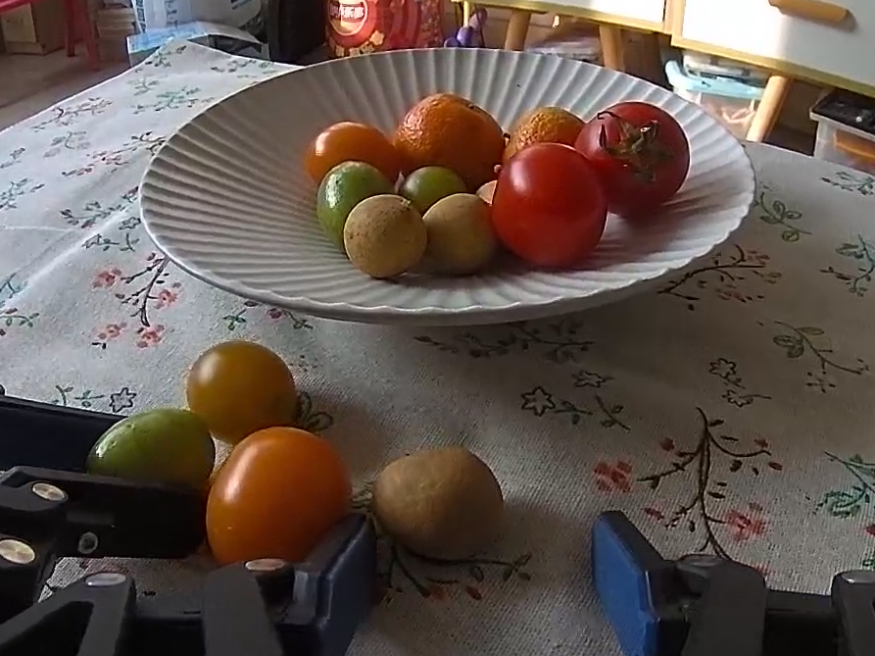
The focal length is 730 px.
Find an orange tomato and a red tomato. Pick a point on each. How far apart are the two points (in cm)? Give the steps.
Orange tomato: at (278, 491), depth ≈ 14.8 cm
Red tomato: at (550, 203), depth ≈ 20.3 cm
Difference in the image plane ≈ 9.5 cm
Depth difference = 20.3 − 14.8 = 5.5 cm
Straight-line distance = √(difference in the image plane² + depth difference²) = √(9.5² + 5.5²) = 11.0 cm
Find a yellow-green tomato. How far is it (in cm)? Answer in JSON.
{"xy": [164, 447], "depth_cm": 15.8}
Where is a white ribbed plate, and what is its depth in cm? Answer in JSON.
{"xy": [223, 194], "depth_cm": 24.0}
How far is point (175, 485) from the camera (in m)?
0.154
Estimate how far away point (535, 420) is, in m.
0.192
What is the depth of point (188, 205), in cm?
22.1
